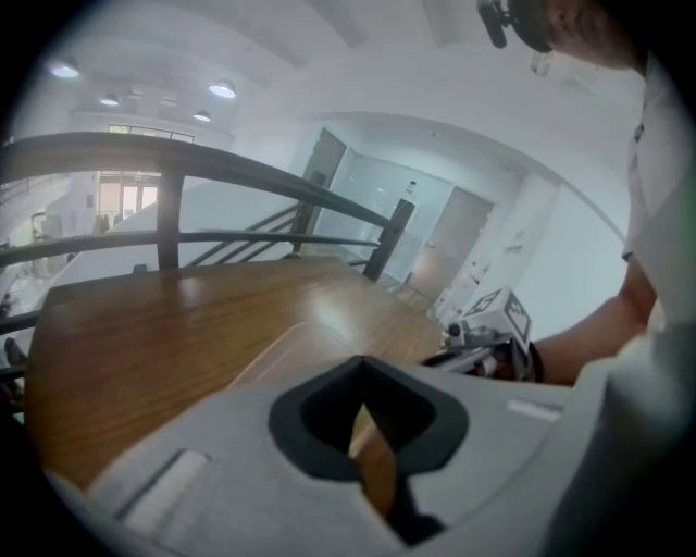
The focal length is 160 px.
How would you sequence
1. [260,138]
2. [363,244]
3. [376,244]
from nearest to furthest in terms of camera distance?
[363,244], [376,244], [260,138]

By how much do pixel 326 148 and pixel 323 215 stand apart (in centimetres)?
169.5

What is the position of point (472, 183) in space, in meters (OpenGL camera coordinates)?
(2.378, 1.869, -2.688)

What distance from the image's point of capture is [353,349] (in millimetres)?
346

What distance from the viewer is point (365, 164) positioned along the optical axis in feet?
12.481

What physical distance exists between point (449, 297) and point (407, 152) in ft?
10.747

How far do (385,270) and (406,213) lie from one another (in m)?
2.373

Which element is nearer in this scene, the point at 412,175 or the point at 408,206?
the point at 408,206

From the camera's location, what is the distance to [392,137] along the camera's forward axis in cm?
322.7

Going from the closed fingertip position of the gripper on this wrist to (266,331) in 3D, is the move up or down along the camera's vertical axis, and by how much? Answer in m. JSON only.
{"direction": "down", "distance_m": 0.059}

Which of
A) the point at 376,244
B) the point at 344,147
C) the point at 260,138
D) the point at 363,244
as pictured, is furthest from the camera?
the point at 344,147

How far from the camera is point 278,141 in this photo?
267.0cm

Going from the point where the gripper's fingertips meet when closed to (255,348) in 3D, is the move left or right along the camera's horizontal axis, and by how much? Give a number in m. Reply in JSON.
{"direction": "left", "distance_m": 0.186}

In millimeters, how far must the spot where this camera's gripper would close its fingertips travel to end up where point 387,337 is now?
354

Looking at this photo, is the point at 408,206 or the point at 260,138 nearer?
the point at 408,206

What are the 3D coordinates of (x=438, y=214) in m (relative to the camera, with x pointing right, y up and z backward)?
(1.774, 1.284, -3.203)

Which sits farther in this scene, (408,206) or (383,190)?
(383,190)

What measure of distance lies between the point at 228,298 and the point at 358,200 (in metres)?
4.232

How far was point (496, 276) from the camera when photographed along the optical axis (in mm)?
1758

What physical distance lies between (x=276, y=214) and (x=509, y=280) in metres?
2.921

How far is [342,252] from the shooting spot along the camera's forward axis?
3.771m

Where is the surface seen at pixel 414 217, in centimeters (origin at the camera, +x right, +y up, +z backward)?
(131.9, 129.4, -346.8)

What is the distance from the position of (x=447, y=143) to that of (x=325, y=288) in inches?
161.06

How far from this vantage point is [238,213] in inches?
62.87

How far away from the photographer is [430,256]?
3.442 m

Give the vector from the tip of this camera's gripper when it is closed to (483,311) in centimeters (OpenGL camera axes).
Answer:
(14.1, 1.0, -5.2)

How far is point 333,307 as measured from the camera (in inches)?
18.00
